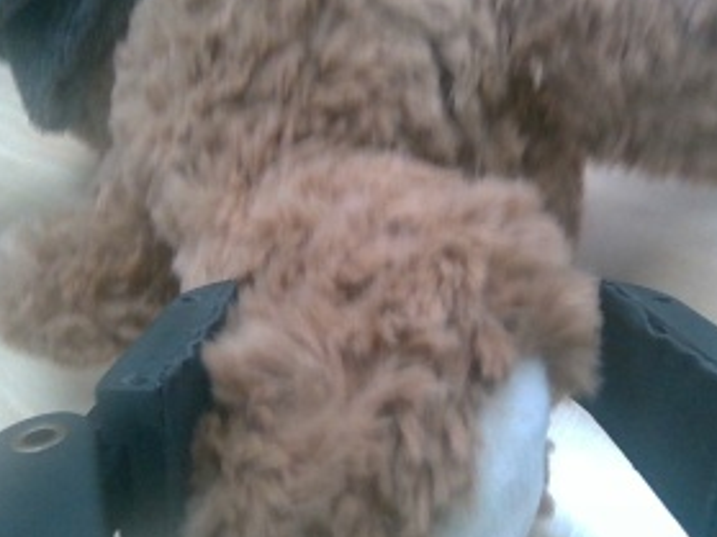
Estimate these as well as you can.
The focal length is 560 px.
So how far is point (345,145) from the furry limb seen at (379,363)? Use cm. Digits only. 4.3
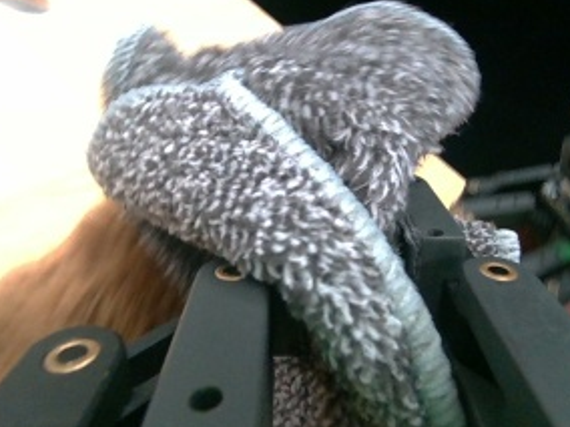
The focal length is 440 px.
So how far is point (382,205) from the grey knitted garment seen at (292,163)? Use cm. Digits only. 1.9
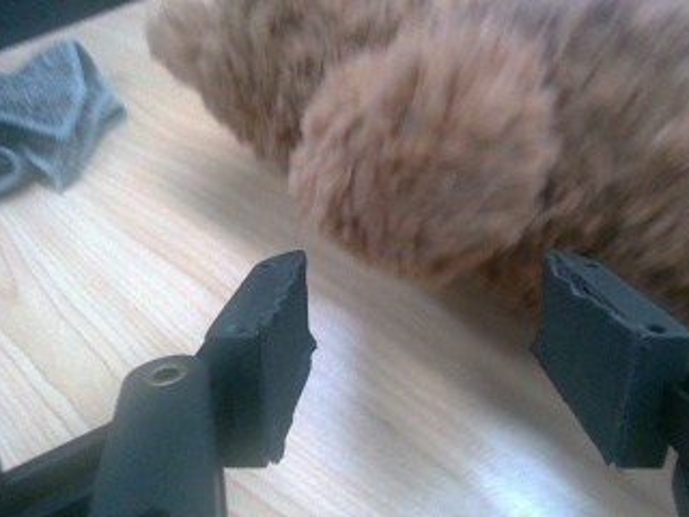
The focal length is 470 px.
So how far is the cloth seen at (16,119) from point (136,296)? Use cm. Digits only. 15.9
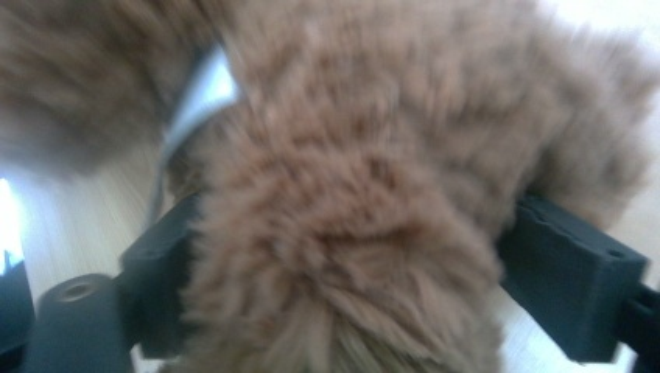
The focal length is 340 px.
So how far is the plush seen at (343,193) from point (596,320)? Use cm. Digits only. 5.6
